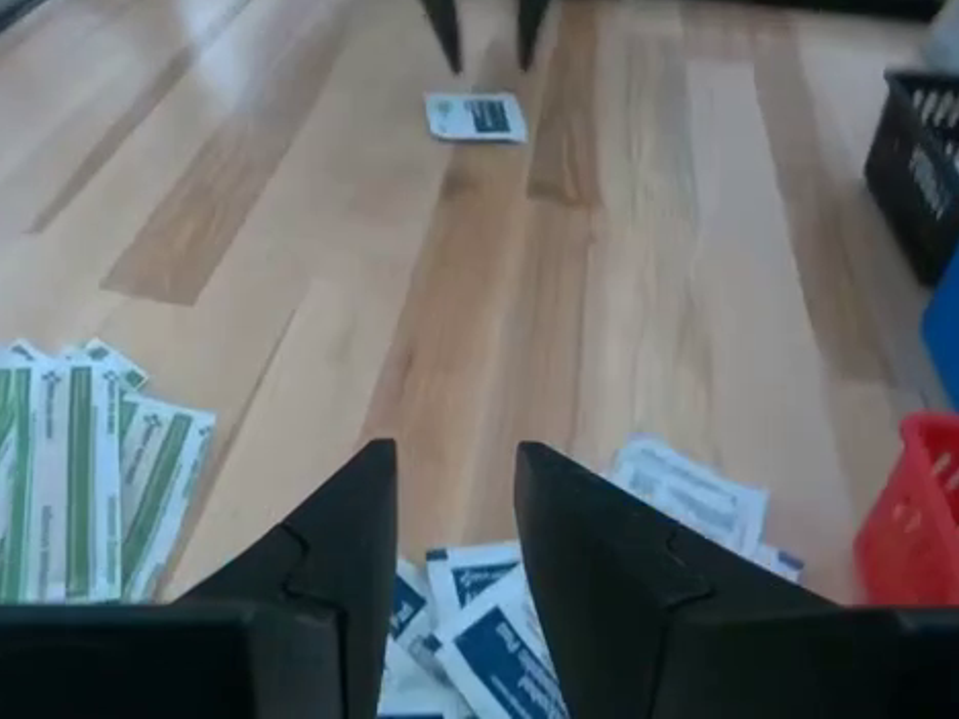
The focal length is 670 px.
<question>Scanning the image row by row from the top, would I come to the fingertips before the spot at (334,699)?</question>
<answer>Yep.</answer>
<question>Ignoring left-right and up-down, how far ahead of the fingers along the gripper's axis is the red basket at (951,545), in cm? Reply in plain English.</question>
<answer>The red basket at (951,545) lies ahead of the gripper tips, along the gripper axis, by 3.8 centimetres.</answer>
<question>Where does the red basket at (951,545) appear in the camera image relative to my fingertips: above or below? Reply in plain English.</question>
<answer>In the camera image, the red basket at (951,545) is below the fingertips.</answer>
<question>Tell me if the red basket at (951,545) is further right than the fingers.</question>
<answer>Yep</answer>
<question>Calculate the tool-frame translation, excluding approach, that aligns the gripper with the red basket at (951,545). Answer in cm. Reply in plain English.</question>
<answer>The in-plane displacement from the gripper axis to the red basket at (951,545) amounts to 12.5 centimetres right and 4.5 centimetres down.</answer>
